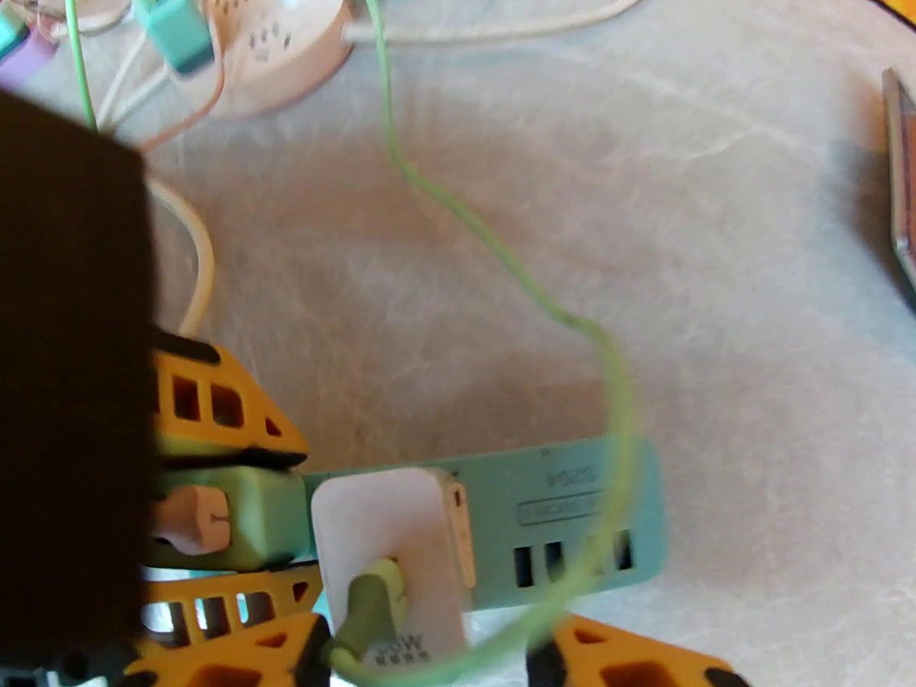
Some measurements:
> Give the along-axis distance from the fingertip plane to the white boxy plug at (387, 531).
approx. 0.019 meters
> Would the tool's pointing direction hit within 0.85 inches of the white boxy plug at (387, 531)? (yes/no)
yes
